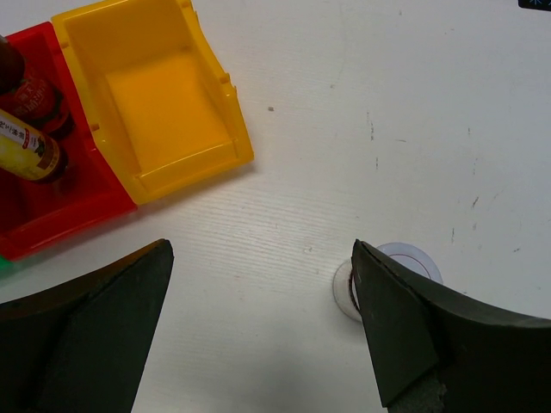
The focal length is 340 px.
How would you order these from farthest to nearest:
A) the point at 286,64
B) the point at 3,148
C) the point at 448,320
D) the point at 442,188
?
the point at 286,64, the point at 442,188, the point at 3,148, the point at 448,320

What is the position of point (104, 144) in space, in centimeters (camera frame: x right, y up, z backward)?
(-13.8, 5.4, -27.0)

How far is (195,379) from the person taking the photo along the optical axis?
30.2 cm

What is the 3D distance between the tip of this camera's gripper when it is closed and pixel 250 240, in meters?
0.185

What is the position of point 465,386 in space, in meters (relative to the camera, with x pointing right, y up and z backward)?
(0.038, -0.035, -0.067)

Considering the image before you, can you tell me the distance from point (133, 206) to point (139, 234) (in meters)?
0.035

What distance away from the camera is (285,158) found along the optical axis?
13.91 inches

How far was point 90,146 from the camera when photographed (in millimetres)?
271

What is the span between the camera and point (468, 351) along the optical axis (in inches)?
2.49

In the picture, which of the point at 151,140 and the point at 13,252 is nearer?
the point at 13,252

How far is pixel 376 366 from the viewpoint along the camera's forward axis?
0.384 feet

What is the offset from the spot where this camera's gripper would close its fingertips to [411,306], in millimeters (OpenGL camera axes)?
(42, -9, 61)

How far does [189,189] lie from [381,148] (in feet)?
0.674

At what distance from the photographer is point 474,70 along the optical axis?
1.245 ft

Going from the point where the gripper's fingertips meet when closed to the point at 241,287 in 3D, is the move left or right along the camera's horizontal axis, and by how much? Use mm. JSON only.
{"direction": "left", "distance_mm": 26}

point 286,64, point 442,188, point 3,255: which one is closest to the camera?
point 3,255

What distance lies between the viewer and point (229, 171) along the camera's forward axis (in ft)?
1.147

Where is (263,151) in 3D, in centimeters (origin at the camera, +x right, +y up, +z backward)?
(-1.3, 6.3, -35.5)

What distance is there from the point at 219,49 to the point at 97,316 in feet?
1.202

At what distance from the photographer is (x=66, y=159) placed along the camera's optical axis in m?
0.323

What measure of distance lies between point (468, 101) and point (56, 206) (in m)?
0.451

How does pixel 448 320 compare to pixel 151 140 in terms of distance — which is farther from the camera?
pixel 151 140

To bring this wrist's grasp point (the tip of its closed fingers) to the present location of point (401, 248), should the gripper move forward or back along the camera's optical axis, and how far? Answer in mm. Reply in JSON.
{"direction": "forward", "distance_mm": 87}

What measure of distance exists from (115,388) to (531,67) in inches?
19.35

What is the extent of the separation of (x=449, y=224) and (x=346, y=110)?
161 millimetres

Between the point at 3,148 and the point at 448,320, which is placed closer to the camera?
the point at 448,320

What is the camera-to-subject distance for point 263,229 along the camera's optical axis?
335 millimetres
